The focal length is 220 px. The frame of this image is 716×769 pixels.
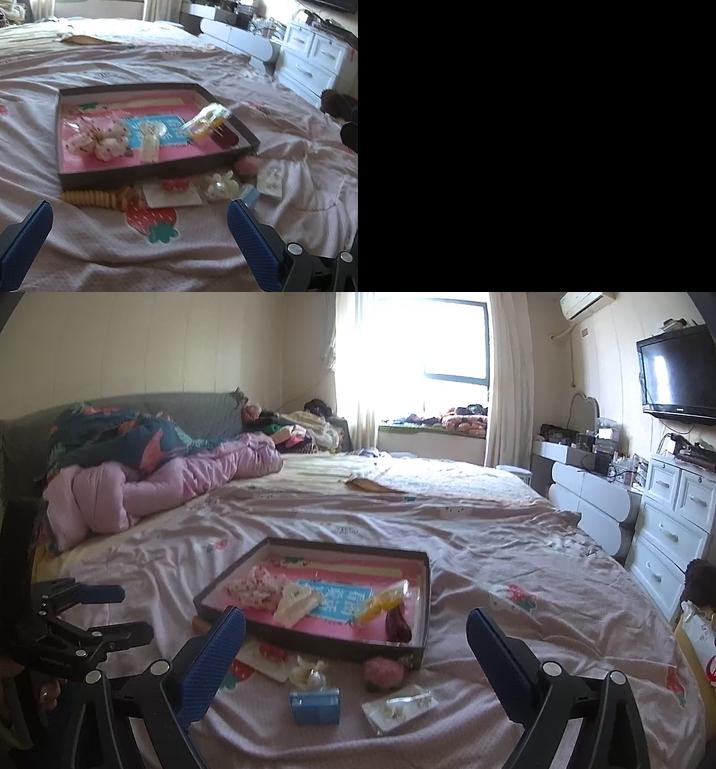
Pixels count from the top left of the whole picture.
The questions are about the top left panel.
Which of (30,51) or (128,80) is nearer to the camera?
(128,80)

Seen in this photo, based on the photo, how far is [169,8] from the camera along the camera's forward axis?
2488 millimetres

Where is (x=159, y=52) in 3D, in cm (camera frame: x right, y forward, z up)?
(-5.9, 71.2, 32.8)

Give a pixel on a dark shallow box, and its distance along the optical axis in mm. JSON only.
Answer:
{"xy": [153, 171], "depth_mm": 257}

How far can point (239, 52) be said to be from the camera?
1.777m

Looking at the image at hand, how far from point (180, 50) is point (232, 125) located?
1.614ft

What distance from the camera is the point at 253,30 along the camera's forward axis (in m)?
1.879

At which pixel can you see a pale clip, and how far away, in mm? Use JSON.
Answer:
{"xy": [151, 134], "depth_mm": 297}

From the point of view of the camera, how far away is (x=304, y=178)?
1.091ft

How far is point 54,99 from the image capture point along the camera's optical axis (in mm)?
386

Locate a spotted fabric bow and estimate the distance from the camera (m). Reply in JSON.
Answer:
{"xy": [104, 140], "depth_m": 0.280}

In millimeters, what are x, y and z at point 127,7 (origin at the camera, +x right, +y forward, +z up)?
(-608, 2398, 1848)

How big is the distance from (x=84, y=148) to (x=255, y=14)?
91.93 inches

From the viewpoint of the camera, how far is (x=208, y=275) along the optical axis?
18.0 centimetres

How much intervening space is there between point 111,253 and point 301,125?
0.539 metres

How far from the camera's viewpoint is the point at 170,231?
220mm

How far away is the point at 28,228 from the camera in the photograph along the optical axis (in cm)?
6.7

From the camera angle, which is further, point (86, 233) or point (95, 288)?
point (86, 233)

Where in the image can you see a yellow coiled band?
(94, 198)

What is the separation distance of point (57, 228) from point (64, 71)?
1.564 feet

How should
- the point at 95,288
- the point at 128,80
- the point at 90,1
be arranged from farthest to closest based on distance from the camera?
the point at 90,1 > the point at 128,80 > the point at 95,288
